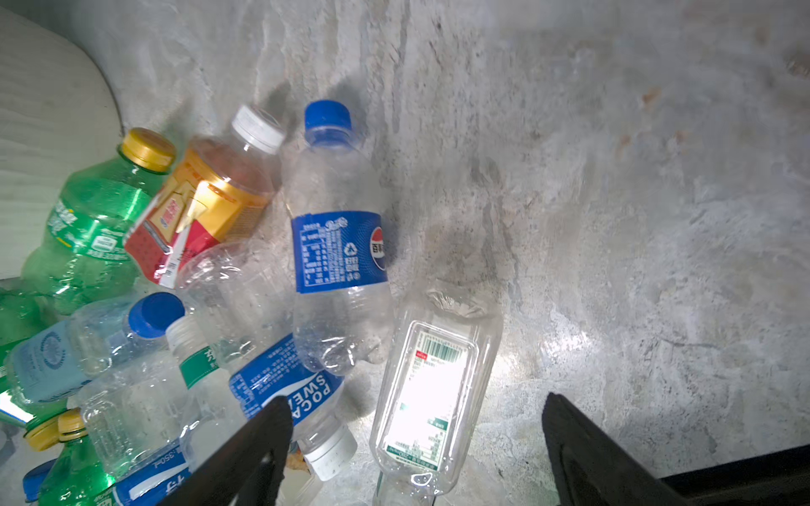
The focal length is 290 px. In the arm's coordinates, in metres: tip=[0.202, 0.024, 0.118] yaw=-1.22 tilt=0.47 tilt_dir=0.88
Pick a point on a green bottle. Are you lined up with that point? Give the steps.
Green bottle: at (80, 269)
Where the gripper would land: (439, 344)
Gap right in the picture ≈ -0.283 m
Gap up in the picture ≈ 0.028 m
Picture right, in the arm's axes = (cos(yaw), sin(yaw)) = (cos(-1.22), sin(-1.22)) = (0.344, -0.939)
Picture up, in the arm's axes = (-sin(yaw), cos(yaw)) = (0.939, 0.344)
Move = gap right * picture right + gap up * picture up = -0.283 * (0.344, -0.939) + 0.028 * (0.939, 0.344) = (-0.071, 0.275) m
New position = tip + move = (0.202, 0.024) + (-0.071, 0.275) = (0.131, 0.299) m
Length of the move = sqrt((-0.071)^2 + 0.275^2) = 0.284 m
Lined up (within 0.02 m)? 0.284 >= 0.02, so no
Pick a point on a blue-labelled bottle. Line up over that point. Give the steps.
Blue-labelled bottle: at (333, 192)
Where the gripper would land: (439, 344)
Gap right in the picture ≈ -0.065 m
Gap up in the picture ≈ 0.077 m
Picture right, in the arm's axes = (cos(yaw), sin(yaw)) = (cos(-1.22), sin(-1.22)) = (0.344, -0.939)
Picture up, in the arm's axes = (-sin(yaw), cos(yaw)) = (0.939, 0.344)
Move = gap right * picture right + gap up * picture up = -0.065 * (0.344, -0.939) + 0.077 * (0.939, 0.344) = (0.050, 0.088) m
New position = tip + move = (0.202, 0.024) + (0.050, 0.088) = (0.252, 0.112) m
Length of the move = sqrt(0.050^2 + 0.088^2) = 0.101 m
Lined up before the move (within 0.02 m)? 0.101 >= 0.02, so no
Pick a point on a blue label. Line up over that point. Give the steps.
Blue label: at (338, 246)
Where the gripper would land: (439, 344)
Gap right in the picture ≈ -0.058 m
Gap up in the picture ≈ 0.047 m
Picture right, in the arm's axes = (cos(yaw), sin(yaw)) = (cos(-1.22), sin(-1.22)) = (0.344, -0.939)
Picture up, in the arm's axes = (-sin(yaw), cos(yaw)) = (0.939, 0.344)
Move = gap right * picture right + gap up * picture up = -0.058 * (0.344, -0.939) + 0.047 * (0.939, 0.344) = (0.024, 0.071) m
New position = tip + move = (0.202, 0.024) + (0.024, 0.071) = (0.226, 0.095) m
Length of the move = sqrt(0.024^2 + 0.071^2) = 0.075 m
Lined up before the move (within 0.02 m)? 0.075 >= 0.02, so no
